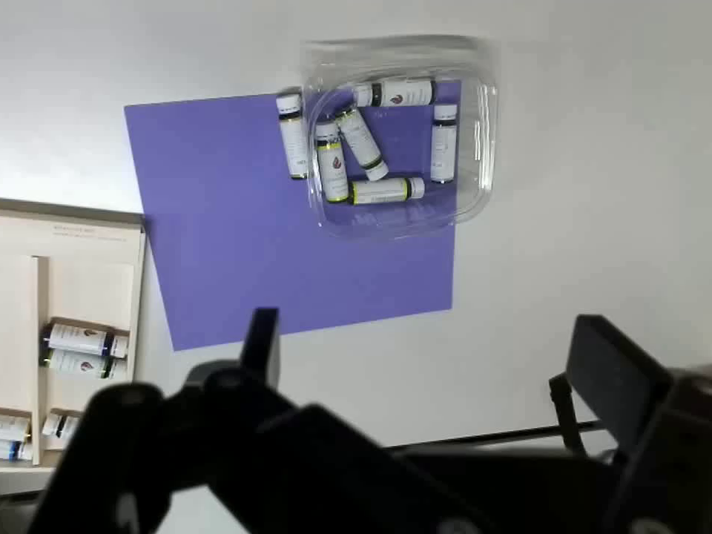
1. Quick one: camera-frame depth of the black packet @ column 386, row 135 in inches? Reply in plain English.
I can't see the black packet here.
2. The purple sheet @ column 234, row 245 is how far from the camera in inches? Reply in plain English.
It's roughly 21.9 inches from the lens.
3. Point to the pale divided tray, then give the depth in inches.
column 27, row 231, 19.1 inches
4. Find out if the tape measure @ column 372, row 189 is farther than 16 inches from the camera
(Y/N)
The camera can't see the tape measure from here.
